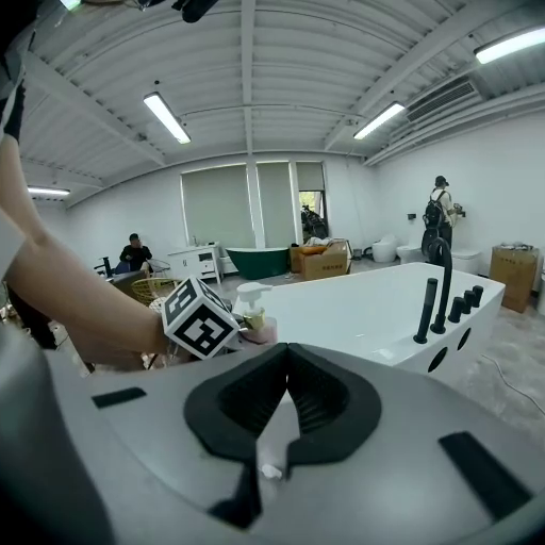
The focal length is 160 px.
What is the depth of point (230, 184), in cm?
328.2
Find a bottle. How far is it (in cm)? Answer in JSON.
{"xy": [261, 328], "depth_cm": 25.6}
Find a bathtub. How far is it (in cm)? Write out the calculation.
Position in the image: (256, 264)
Endpoints: (233, 264), (288, 263)
Span in the image = sqrt((288 - 233)^2 + (264 - 263)^2) = 55 px
Physical span ≈ 109.0 cm
Depth = focal length * physical span / span in the image = 160 * 109.0 / 55 = 317.1 cm
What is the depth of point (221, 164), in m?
3.100
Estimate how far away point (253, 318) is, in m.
0.253
